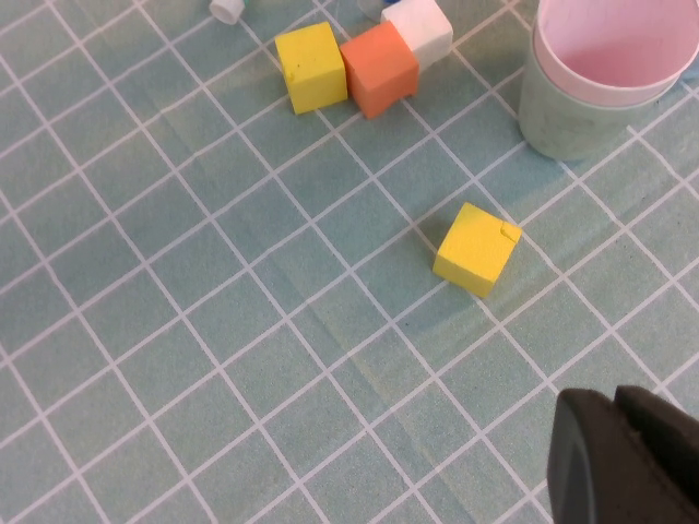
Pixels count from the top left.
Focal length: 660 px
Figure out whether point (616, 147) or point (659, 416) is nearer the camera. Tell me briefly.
Point (659, 416) is closest.
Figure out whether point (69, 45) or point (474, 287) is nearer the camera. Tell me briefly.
Point (474, 287) is closest.
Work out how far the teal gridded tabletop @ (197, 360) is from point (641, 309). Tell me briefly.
roughly 25.5 centimeters
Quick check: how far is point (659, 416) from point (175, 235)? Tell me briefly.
It comes to 34.5 centimeters.
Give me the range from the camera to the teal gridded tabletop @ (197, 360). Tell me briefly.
Roughly 38.3 centimeters.
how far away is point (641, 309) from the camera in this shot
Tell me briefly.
It's roughly 38.0 centimeters from the lens.
